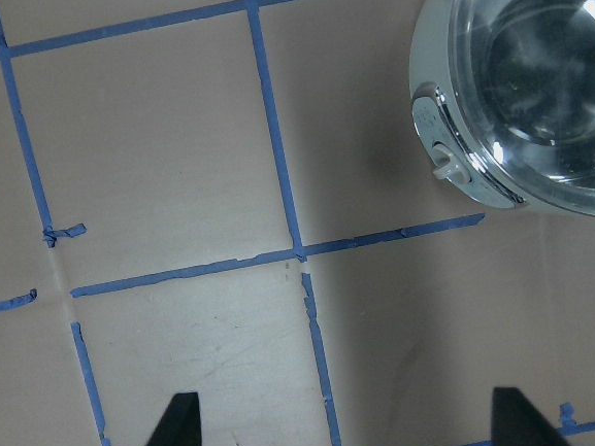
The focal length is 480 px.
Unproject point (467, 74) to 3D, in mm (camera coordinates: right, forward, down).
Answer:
(114, 320, -100)

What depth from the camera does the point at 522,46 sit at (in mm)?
398

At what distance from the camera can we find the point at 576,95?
0.400 metres

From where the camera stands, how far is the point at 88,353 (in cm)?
49.3

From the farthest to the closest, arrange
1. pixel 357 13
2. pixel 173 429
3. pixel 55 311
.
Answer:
pixel 55 311 → pixel 357 13 → pixel 173 429

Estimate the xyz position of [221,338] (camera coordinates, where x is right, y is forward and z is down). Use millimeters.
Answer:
(-78, 487, 118)

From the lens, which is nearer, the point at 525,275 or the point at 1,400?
the point at 525,275

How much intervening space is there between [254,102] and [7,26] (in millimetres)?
242

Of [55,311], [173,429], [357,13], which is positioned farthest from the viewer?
[55,311]

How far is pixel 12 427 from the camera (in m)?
0.507

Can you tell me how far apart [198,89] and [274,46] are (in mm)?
82

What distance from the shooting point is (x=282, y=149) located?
46.0 cm

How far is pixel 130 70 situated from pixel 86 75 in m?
0.043

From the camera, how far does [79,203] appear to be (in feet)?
1.551

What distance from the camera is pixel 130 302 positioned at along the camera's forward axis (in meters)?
0.485

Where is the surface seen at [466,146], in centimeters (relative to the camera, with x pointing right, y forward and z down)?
(11.9, 33.3, -5.4)

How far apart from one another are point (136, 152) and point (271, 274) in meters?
0.176

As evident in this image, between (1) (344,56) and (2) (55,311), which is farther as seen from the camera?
(2) (55,311)

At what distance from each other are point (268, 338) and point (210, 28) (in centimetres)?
30.6

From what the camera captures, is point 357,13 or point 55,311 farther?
point 55,311

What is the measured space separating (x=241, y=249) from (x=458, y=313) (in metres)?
0.226

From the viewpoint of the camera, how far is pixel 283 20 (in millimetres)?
445

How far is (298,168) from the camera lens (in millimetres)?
462
